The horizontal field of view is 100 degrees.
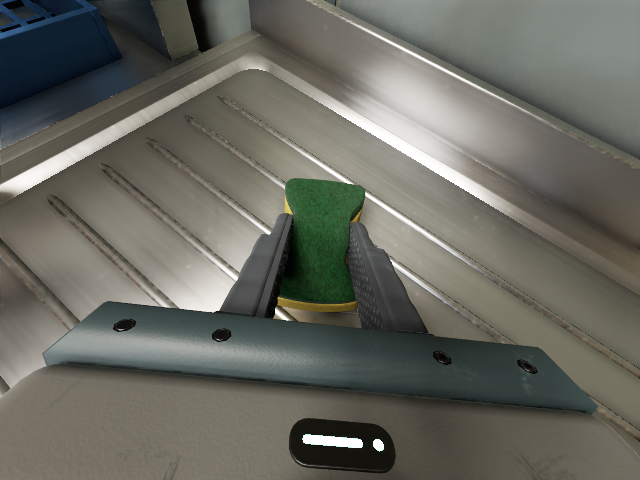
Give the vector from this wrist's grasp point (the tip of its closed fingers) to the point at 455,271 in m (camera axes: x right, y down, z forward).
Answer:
(0.115, 0.032, 0.021)

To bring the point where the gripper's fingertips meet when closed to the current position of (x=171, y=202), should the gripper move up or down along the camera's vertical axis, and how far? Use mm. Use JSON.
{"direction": "up", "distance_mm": 26}

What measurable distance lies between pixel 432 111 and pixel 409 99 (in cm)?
2.8

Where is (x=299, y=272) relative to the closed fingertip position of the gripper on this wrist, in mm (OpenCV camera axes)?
(-14, 27, -31)

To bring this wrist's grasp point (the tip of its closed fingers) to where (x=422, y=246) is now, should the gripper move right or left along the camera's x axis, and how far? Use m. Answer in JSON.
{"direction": "right", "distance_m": 0.090}

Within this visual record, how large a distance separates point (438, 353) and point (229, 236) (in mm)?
184

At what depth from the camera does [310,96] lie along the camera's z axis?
313 millimetres

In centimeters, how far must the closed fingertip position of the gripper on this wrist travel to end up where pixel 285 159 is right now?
9.9

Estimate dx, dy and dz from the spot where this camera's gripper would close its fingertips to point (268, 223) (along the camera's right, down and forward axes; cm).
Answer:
(-4.4, -0.8, 2.2)

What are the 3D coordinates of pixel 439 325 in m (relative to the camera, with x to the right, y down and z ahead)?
(0.091, 0.065, 0.206)

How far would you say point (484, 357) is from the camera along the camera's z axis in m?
0.075

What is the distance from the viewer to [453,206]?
0.858 feet

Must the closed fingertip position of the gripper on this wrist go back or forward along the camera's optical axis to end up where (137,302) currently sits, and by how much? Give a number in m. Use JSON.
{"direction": "back", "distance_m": 0.019}

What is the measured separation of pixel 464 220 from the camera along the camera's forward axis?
0.255 meters

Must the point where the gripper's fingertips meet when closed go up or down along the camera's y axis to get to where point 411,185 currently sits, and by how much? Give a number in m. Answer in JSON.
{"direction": "up", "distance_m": 0.048}

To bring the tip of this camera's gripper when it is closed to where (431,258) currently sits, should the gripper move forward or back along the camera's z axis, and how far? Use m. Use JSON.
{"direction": "forward", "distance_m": 0.024}

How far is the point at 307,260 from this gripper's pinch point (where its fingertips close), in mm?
34

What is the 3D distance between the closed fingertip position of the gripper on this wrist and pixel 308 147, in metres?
0.112

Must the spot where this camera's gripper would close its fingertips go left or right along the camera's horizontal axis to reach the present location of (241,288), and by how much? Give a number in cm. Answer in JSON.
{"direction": "left", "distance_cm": 3.1}

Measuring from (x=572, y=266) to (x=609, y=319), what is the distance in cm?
4.8
